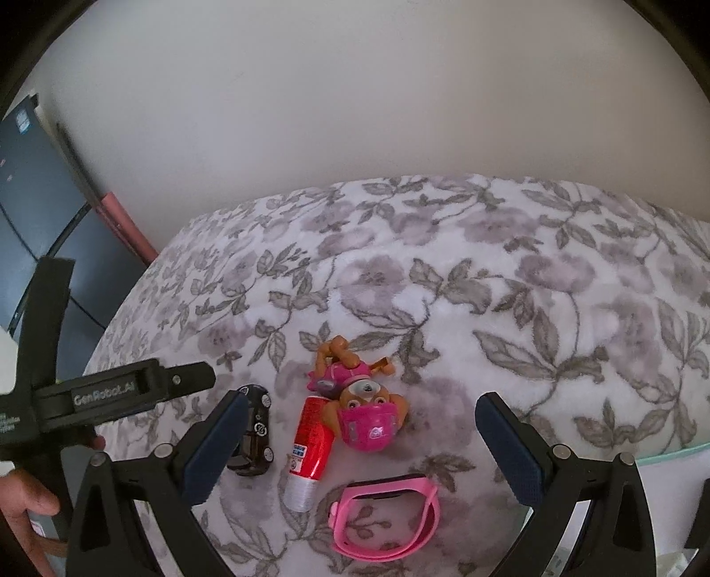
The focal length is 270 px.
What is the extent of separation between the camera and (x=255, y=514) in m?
0.141

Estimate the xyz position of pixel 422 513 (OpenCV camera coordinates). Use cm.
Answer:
(3.3, 10.8, 11.5)

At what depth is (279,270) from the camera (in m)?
0.296

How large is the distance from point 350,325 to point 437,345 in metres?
0.069

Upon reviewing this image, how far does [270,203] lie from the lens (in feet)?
1.477

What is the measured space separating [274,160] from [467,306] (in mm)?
452

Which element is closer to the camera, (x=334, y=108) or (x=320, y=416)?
(x=320, y=416)

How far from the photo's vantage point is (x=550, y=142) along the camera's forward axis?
226 mm

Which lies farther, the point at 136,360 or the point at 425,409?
the point at 136,360

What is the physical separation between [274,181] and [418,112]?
1.047 feet

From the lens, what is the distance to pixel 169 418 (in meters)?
0.222

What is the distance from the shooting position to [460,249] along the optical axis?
0.218m

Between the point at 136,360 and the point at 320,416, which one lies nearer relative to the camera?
the point at 320,416

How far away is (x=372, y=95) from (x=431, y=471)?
16.29 inches

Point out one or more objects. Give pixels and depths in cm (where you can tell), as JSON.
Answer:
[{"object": "dark cabinet", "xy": [40, 200]}, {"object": "blanket", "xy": [533, 289], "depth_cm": 16.3}, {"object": "pink watch", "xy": [386, 519], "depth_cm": 11.9}, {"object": "plain white wall", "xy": [355, 89], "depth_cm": 28.4}, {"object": "pink post", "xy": [129, 231]}]

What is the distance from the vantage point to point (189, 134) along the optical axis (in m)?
0.450

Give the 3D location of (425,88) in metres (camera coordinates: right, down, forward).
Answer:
(0.083, -0.281, 0.250)

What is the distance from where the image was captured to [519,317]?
6.24 inches
